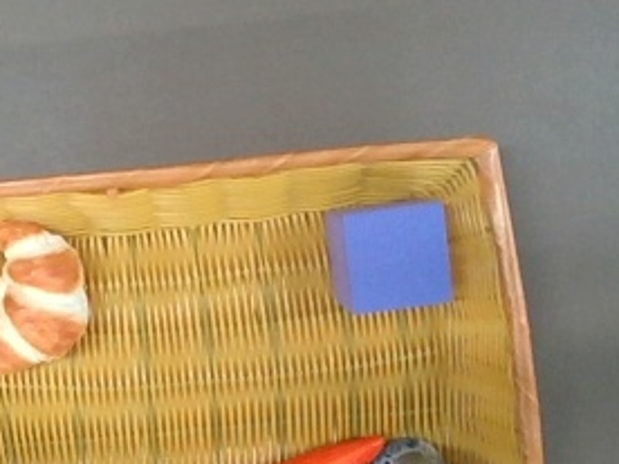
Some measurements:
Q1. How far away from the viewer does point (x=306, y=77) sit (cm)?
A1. Point (x=306, y=77) sits about 59cm away.

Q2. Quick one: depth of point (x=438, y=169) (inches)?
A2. Depth: 22in.

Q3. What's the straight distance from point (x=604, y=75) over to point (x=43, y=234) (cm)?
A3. That's roughly 39cm.

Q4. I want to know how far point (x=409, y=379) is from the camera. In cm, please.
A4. Roughly 59cm.

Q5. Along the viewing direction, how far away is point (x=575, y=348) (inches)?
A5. It's roughly 24in from the lens.

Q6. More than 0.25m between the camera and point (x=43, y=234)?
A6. Yes

